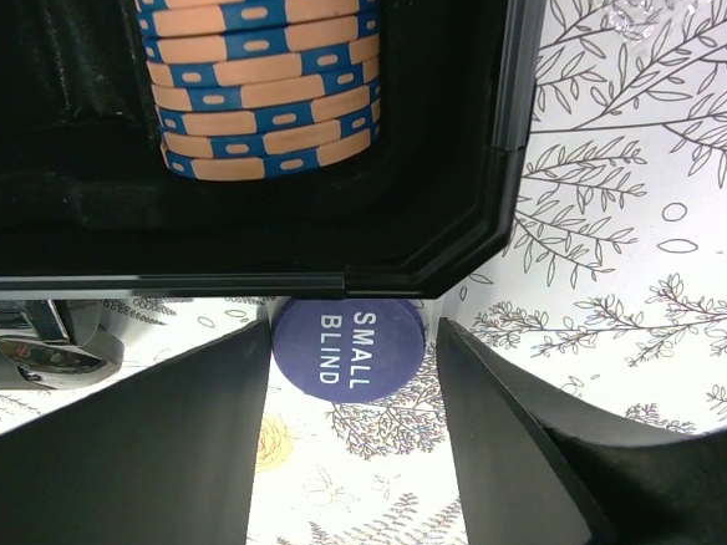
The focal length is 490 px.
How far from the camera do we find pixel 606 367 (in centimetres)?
16.0

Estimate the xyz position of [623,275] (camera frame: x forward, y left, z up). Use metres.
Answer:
(0.142, -0.076, -0.001)

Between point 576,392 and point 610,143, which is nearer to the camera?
point 610,143

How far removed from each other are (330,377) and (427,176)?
0.310 feet

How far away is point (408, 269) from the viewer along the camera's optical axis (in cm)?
8.3

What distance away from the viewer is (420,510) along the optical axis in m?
0.200

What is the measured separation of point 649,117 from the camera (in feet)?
0.390

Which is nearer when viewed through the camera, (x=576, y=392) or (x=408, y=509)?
(x=576, y=392)

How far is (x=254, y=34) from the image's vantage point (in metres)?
0.066

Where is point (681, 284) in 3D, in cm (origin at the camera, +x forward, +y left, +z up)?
(14.4, -9.4, -0.4)

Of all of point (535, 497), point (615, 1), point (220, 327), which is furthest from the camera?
point (220, 327)

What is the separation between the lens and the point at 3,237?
0.086m

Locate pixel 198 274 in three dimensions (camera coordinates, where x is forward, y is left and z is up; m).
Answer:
(0.083, 0.028, 0.000)

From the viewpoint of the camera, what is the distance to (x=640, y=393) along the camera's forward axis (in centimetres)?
16.6

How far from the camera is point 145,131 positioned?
96 mm

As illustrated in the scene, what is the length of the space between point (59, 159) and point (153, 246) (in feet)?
0.091

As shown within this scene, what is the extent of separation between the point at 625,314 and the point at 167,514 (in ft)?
0.448

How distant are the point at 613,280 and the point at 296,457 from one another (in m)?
0.126

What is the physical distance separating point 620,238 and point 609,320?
0.029 m

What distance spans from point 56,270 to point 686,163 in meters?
0.145

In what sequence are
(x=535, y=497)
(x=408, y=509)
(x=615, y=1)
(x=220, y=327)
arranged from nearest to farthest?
(x=535, y=497)
(x=615, y=1)
(x=220, y=327)
(x=408, y=509)

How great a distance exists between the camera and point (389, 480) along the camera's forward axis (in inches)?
7.48

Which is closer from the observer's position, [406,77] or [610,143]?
[406,77]
